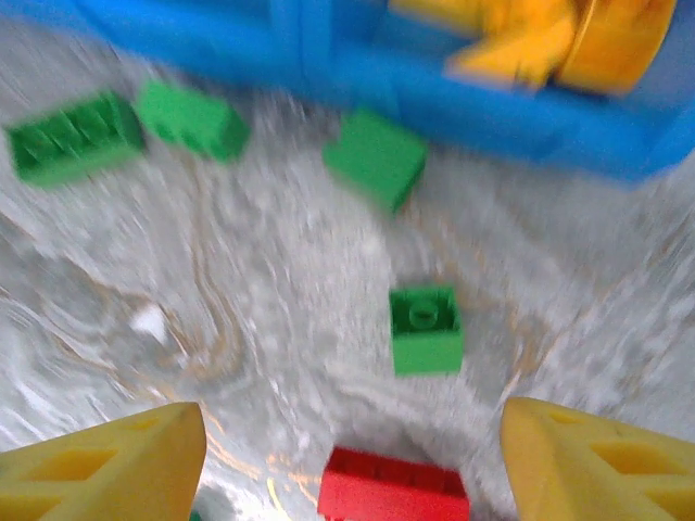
is the small green brick near (x=426, y=329) left of the gripper? True or false? false
which vertical way in the frame should the gripper move to stay clear of the red brick near (x=393, y=490)? up
So in this frame, is the red brick near (x=393, y=490) off to the left or the right of the gripper? right
